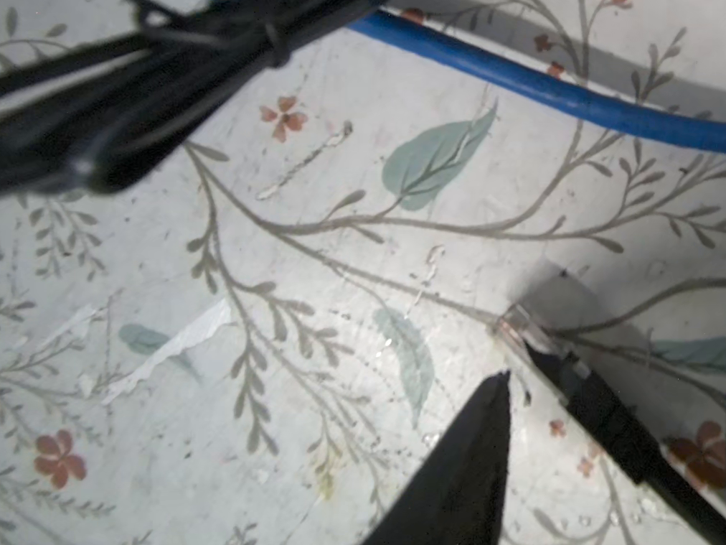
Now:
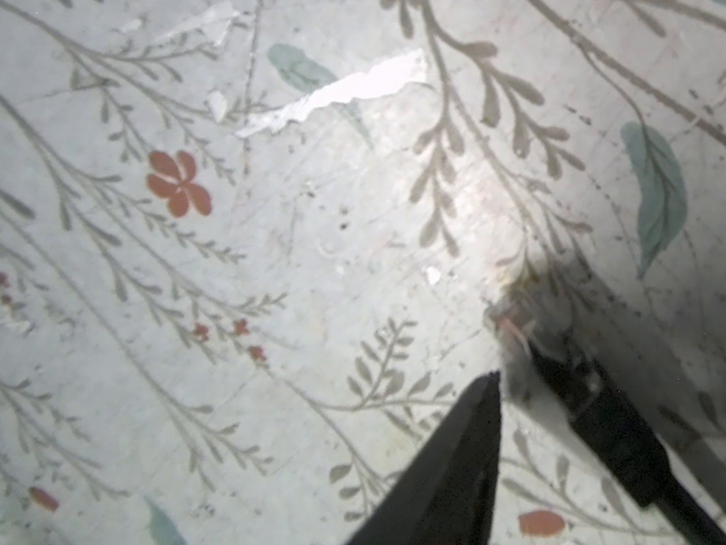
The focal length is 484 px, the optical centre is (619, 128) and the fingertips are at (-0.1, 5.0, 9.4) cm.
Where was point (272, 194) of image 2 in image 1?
[131, 445]
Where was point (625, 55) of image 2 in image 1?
[361, 263]
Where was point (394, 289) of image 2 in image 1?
[235, 497]
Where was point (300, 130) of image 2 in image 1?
[147, 385]
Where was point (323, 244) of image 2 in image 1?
[175, 476]
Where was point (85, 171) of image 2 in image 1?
out of view
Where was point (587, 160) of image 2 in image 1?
[354, 346]
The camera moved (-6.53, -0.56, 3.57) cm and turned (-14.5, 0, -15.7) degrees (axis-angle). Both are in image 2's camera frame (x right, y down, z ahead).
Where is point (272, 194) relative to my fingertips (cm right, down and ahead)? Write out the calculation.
Same point in image 1: (131, 445)
Lens distortion: small
Without the rotation = (131, 445) rotated by (14.5, 0, 15.7) degrees = (128, 169)
Disparity in x = 128 − 272 = -144 px
Pixels from centre = 128 − 619 = -491 px
Depth = (focal length × move right − pixels from centre × move ahead) / disparity = (484 × (-6.53) − (-491) × 3.57) / (-144) = (-3160.52 − (-1752.87)) / (-144) = -1407.65 / (-144) = 9.8 cm
Right of the camera = (x − centre x) × depth / focal length = (272 − 619) × 9.8 / 484 = -7.0 cm
Down from the camera = (y − centre y) × depth / focal length = (194 − 128) × 9.8 / 484 = 1.3 cm
Offset = (right, down, depth) − fingertips = (-7.0, 1.3, 9.8) − (-0.1, 5.0, 9.4) = (-6.9, -3.7, 0.4) cm
Would the fingertips close on that exact spot? no
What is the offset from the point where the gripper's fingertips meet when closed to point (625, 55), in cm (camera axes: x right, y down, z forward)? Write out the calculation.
Same point in image 1: (361, 263)
Lens distortion: small
Without the rotation = (361, 263) rotated by (14.5, 0, 15.7) degrees = (356, 66)
Disparity in x = 356 − 625 = -269 px
Pixels from centre = 356 − 619 = -263 px
Depth = (focal length × move right − pixels from centre × move ahead) / disparity = (484 × (-6.53) − (-263) × 3.57) / (-269) = (-3160.52 − (-938.91)) / (-269) = -2221.61 / (-269) = 8.3 cm
Right of the camera = (x − centre x) × depth / focal length = (625 − 619) × 8.3 / 484 = 0.1 cm
Down from the camera = (y − centre y) × depth / focal length = (55 − 128) × 8.3 / 484 = -1.3 cm
Offset = (right, down, depth) − fingertips = (0.1, -1.3, 8.3) − (-0.1, 5.0, 9.4) = (0.2, -6.3, -1.1) cm
Would the fingertips close on that exact spot? no
